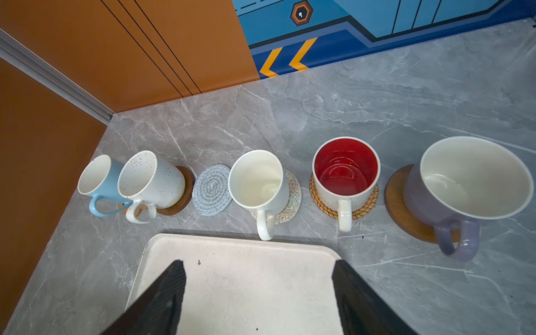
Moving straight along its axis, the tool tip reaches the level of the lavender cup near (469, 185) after 5.5 inches.
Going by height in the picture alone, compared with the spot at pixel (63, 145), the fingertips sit lower.
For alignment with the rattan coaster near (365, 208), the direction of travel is right.
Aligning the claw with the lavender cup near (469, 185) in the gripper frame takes 10.7 inches to the right and 1.8 inches down.
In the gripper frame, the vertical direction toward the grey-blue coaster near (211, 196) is down.
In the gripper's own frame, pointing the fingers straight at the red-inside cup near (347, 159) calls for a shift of 5.6 inches to the right and 1.9 inches down.
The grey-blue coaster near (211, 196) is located 12.6 inches from the end effector's fingertips.
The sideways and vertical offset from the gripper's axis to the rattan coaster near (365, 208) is 6.6 inches to the right and 4.2 inches down.
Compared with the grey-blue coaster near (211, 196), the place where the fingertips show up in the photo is lower.
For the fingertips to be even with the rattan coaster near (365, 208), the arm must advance 6.7 inches.
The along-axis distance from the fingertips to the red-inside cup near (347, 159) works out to 8.3 inches.
